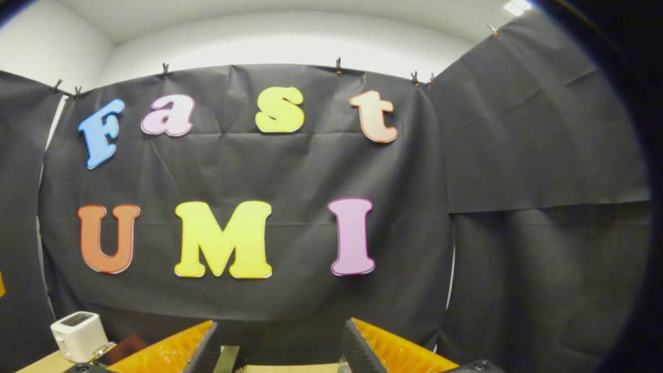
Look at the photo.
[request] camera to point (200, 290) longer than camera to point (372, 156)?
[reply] Nope.
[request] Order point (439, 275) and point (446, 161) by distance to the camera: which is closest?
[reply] Point (439, 275).
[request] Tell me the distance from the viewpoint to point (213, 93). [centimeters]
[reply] 90.1 cm.
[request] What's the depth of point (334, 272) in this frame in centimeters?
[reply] 81.1 cm.
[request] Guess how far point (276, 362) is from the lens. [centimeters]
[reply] 68.0 cm.
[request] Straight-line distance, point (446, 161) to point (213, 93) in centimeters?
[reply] 103.9 cm.
